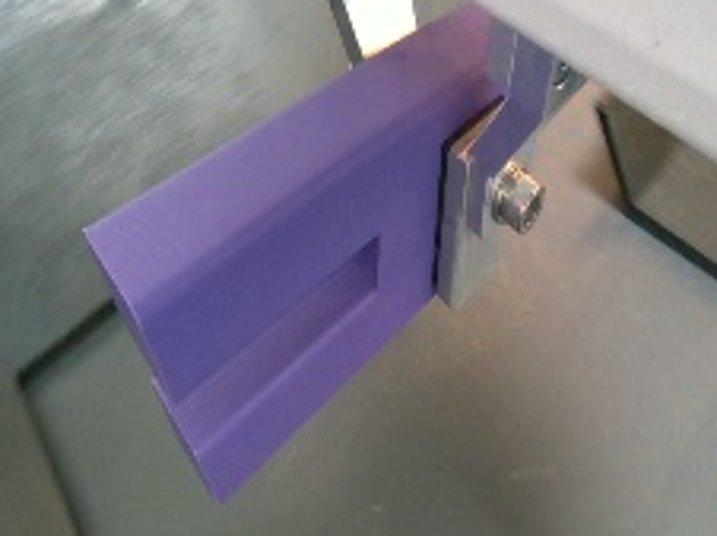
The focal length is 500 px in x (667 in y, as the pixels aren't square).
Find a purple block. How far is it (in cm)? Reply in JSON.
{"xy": [258, 277], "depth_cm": 9.7}
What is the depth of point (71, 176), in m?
0.225
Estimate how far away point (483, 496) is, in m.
0.184
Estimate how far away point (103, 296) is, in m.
0.232
